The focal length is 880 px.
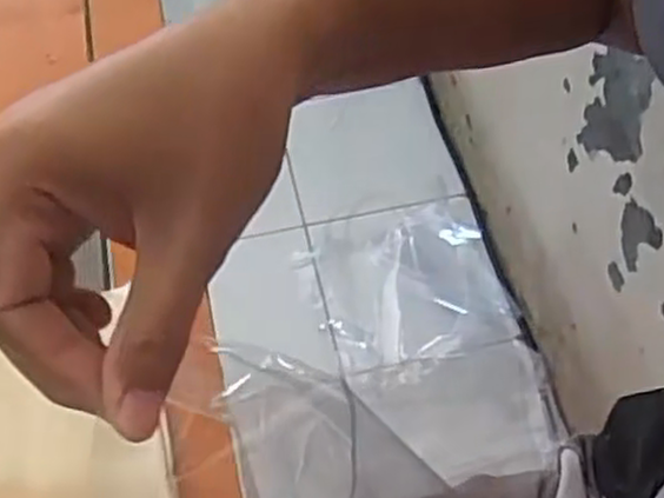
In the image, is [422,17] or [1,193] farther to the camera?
[422,17]

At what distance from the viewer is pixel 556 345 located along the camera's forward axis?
4.465 feet

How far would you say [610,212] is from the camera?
998mm

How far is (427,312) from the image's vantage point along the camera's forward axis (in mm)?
1394

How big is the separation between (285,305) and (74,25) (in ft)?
2.772

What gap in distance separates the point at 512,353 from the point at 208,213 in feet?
3.747

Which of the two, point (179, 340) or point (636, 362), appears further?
point (636, 362)

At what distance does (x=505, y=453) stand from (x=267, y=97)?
1060 mm

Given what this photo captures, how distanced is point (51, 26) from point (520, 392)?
36.40 inches

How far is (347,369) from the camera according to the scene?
1.344 m

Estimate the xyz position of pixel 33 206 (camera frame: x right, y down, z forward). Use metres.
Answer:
(-0.084, -0.012, 0.250)

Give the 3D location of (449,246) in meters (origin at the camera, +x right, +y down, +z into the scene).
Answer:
(0.199, -0.004, 1.494)

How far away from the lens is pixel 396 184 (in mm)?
1543

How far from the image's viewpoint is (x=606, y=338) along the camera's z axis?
3.560 feet

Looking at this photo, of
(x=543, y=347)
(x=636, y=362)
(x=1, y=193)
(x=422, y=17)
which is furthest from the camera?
(x=543, y=347)

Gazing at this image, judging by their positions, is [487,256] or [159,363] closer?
[159,363]

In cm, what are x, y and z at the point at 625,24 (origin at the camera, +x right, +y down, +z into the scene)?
(14.4, -11.0, 42.9)

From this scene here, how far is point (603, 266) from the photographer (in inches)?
41.38

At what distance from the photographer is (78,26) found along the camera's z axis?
24.47 inches

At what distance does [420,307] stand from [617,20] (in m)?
0.988

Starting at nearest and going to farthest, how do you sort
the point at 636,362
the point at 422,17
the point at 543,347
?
1. the point at 422,17
2. the point at 636,362
3. the point at 543,347

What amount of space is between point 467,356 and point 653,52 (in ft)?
3.211

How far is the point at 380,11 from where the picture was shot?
1.127ft
